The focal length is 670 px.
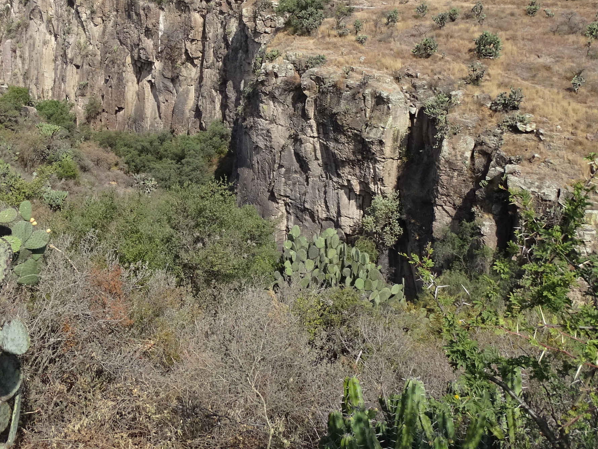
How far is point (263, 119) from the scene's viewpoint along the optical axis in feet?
61.1

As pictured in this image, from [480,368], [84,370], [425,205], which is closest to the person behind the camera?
[480,368]

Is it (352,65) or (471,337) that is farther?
(352,65)

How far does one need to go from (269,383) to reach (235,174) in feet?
53.7

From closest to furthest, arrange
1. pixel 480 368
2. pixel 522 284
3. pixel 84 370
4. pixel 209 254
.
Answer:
pixel 480 368
pixel 84 370
pixel 522 284
pixel 209 254

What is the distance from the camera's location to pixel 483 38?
1739cm

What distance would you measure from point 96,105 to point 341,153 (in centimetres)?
1504

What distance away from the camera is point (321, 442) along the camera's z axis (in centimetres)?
473

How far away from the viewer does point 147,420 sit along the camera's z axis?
18.7 feet

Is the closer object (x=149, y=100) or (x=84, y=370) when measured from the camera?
(x=84, y=370)

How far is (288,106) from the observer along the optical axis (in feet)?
59.7

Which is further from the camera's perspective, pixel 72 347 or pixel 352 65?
pixel 352 65

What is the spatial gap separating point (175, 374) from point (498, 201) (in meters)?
9.43

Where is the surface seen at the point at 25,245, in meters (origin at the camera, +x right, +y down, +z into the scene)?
(-3.14, 0.25, 7.41)

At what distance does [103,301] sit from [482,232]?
8.85m

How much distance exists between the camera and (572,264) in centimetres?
453

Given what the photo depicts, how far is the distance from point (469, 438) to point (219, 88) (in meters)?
21.4

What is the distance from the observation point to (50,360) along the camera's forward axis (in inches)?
231

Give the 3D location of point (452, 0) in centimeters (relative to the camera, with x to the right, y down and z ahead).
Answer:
(520, -765, 2275)

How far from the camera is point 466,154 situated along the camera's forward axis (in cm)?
1487

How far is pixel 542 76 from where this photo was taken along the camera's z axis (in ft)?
54.3

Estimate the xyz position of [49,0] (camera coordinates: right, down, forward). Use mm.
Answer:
(-11621, -10416, 28878)

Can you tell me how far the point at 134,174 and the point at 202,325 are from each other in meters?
16.8
